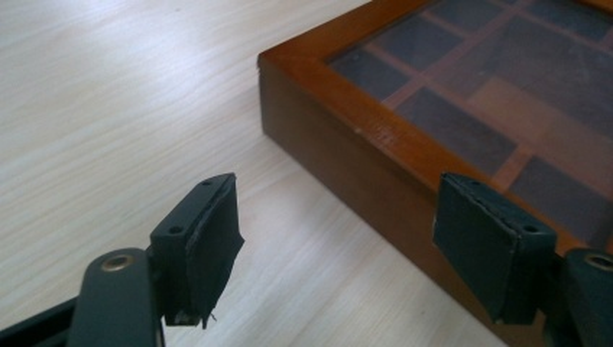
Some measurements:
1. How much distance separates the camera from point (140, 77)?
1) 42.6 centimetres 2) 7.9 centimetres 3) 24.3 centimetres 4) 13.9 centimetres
3
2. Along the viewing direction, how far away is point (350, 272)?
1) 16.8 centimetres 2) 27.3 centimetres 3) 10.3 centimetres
1
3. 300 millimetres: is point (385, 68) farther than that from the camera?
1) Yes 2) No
2
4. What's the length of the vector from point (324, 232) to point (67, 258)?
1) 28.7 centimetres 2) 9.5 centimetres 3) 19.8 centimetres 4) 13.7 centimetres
4
